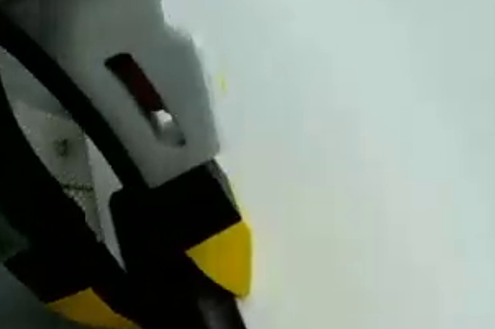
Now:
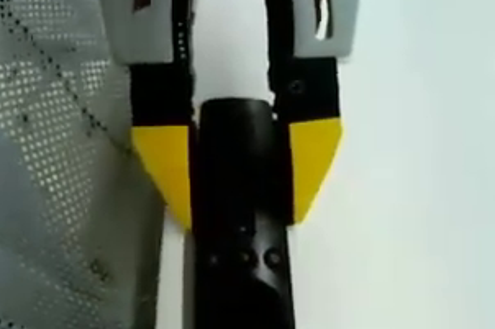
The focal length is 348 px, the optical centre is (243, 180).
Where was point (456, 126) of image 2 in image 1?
[420, 74]
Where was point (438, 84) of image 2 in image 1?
[383, 21]
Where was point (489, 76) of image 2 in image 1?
out of view
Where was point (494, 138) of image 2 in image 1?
[469, 70]
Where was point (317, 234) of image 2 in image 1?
[287, 290]
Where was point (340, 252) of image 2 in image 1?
[317, 301]
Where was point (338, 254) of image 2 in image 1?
[316, 304]
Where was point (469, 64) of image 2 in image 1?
out of view
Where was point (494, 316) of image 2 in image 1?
out of view
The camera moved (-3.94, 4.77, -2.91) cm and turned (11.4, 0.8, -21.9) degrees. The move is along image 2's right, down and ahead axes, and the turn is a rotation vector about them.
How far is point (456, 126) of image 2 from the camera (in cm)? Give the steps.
Same point in image 1: (420, 74)
Lens distortion: too large to triangulate
Depth ≈ 18.8 cm
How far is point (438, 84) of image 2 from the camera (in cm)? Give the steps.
Same point in image 1: (383, 21)
Lens distortion: too large to triangulate
Depth ≈ 20.7 cm
